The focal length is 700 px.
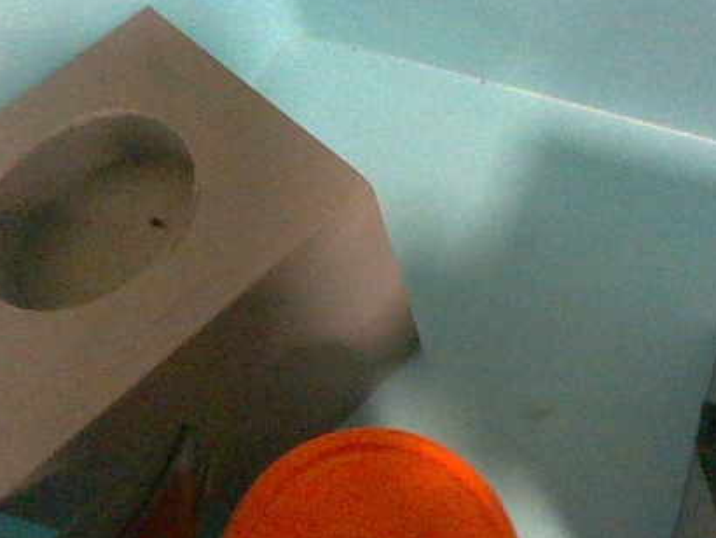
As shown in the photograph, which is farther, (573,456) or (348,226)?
(573,456)

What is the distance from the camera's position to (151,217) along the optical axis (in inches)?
6.11

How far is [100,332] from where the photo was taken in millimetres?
130

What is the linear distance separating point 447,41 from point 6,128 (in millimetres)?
148

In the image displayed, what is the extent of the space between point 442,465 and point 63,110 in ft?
0.392

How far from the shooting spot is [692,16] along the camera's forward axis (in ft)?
0.624

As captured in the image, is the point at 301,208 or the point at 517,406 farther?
the point at 517,406

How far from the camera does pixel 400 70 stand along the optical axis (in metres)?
0.259

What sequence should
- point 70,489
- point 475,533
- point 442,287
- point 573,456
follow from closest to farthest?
point 475,533
point 70,489
point 573,456
point 442,287

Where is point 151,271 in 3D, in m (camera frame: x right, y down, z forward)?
(-0.040, 0.001, 0.135)

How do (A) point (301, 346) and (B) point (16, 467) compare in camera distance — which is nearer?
(B) point (16, 467)

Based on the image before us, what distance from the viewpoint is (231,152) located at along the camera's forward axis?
0.481 ft

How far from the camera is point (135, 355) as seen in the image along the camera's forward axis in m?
0.125

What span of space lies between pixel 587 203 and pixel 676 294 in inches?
1.56

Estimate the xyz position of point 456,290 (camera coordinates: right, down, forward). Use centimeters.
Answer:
(3.0, 0.7, 21.0)

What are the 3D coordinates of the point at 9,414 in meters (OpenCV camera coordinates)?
(-0.062, 0.026, 0.124)

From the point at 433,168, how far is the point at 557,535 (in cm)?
12.2

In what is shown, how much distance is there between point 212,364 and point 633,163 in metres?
0.154

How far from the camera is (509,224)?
8.63 inches

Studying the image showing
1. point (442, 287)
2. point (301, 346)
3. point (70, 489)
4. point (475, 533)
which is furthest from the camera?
point (442, 287)

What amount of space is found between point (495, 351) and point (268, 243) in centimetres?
9.0

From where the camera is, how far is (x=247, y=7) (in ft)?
0.821

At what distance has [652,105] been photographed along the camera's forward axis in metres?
0.221
